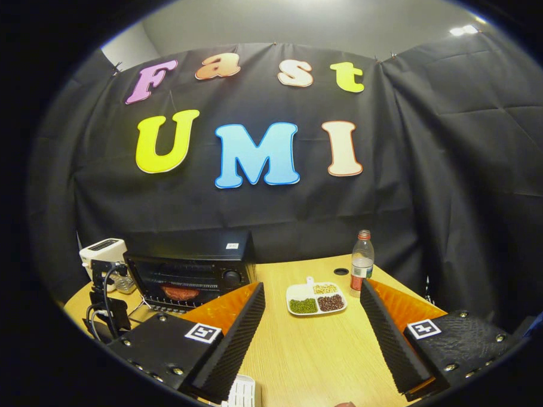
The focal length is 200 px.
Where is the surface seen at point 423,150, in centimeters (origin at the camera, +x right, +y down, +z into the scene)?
(69.6, -29.4, 66.1)

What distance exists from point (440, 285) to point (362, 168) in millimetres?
723

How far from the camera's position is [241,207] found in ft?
2.409

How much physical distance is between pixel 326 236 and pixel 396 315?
0.706m

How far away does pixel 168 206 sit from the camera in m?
0.712

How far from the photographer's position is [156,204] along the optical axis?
707 millimetres

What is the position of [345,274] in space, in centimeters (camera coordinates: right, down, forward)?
(23.0, 26.5, 55.1)

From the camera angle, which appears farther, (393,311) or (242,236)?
(242,236)

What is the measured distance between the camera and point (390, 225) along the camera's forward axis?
76.7cm

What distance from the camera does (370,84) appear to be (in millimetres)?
770

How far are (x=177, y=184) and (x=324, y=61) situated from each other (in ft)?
3.343

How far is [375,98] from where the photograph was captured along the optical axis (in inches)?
30.15

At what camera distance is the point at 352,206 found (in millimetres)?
759

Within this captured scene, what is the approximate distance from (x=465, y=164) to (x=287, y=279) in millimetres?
854

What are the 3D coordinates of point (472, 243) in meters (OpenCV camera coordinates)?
(0.764, 0.185, 0.423)

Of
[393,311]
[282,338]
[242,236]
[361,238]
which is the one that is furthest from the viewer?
[242,236]

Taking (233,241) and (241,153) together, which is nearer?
(233,241)

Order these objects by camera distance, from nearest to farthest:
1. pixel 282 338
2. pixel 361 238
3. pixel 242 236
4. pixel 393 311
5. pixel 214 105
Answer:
pixel 393 311, pixel 282 338, pixel 361 238, pixel 242 236, pixel 214 105

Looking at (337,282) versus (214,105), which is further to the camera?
(214,105)

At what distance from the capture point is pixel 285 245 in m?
0.747

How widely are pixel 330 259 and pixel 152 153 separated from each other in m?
0.893

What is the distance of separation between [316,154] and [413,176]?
19.57 inches

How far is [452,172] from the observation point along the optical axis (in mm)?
536
